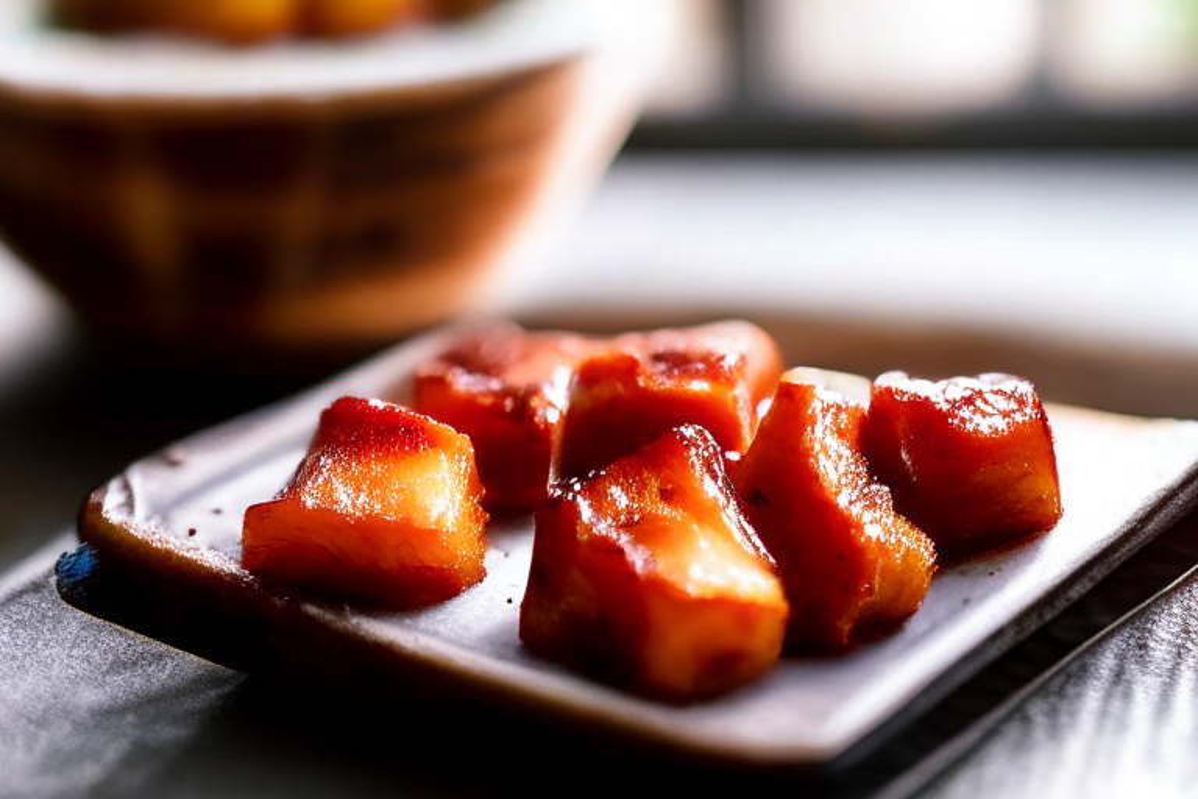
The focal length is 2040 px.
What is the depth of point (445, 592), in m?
0.30
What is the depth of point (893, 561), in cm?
28.6
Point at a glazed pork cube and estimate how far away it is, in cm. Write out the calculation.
Pixel: (830, 522)
Edges: (783, 378), (871, 637)
Span in pixels = √((871 - 783)² + (637 - 378)²) = 274 px
Real span ≈ 3.9 cm
Depth = focal length × real span / span in pixels = 2040 × 3.9 / 274 = 29.0 cm
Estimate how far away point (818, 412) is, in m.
0.30
